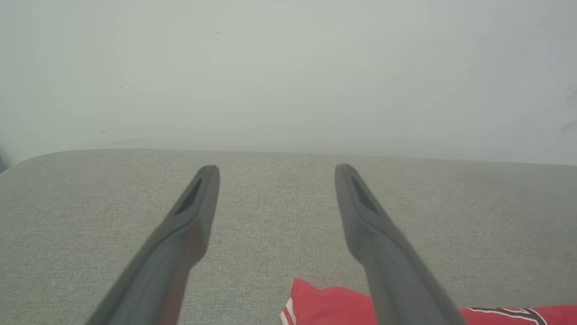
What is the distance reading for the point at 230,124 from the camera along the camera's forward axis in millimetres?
671

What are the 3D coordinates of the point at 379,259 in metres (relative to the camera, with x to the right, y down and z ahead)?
(0.022, 0.023, 0.071)

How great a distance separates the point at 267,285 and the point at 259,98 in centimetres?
44.9

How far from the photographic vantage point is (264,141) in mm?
696

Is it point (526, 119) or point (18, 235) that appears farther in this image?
point (526, 119)

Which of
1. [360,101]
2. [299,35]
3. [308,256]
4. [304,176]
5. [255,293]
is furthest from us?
[360,101]

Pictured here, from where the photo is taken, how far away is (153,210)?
1.129 feet

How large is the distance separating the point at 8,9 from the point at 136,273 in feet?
2.493

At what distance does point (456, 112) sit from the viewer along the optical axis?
0.676 meters

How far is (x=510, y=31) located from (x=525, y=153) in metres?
0.331

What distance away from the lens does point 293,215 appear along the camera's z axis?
1.159ft

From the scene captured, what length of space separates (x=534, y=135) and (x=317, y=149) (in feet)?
1.789

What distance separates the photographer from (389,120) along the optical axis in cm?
67.8

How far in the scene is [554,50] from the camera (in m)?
0.607

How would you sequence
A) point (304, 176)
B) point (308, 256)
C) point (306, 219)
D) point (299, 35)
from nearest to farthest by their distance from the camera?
1. point (308, 256)
2. point (306, 219)
3. point (304, 176)
4. point (299, 35)

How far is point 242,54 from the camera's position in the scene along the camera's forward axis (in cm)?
58.8

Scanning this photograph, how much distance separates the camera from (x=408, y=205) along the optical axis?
15.12 inches

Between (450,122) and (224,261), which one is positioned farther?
(450,122)

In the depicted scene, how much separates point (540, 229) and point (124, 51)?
74.9 centimetres

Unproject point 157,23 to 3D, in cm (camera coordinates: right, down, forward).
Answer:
(-25.3, -27.0, 55.3)

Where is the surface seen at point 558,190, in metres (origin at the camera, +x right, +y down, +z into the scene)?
(0.428, 0.045, 0.454)

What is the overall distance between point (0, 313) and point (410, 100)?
0.714 metres
